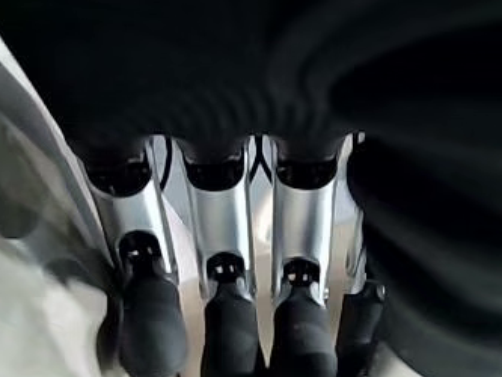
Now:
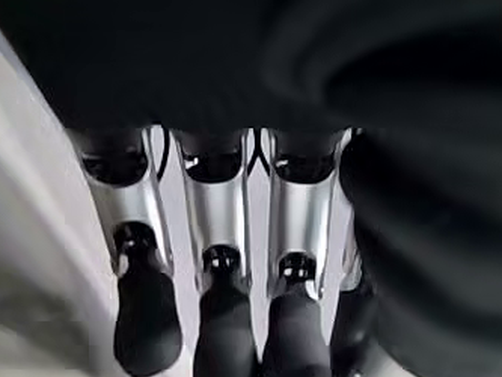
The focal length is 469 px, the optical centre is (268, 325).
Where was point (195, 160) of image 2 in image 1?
on the gripper
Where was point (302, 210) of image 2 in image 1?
moved
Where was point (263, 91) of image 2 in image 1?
on the gripper
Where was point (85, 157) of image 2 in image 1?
on the gripper
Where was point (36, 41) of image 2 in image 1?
on the gripper
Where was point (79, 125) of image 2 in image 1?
on the gripper
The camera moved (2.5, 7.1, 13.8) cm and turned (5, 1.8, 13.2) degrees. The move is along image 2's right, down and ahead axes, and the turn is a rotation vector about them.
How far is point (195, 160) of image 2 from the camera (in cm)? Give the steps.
Match in image 1: it moves with the camera, so can't triangulate
Estimated depth ≈ 11.8 cm
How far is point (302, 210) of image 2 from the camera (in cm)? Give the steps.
Match in image 1: it moved, so can't triangulate
Estimated depth ≈ 11.8 cm
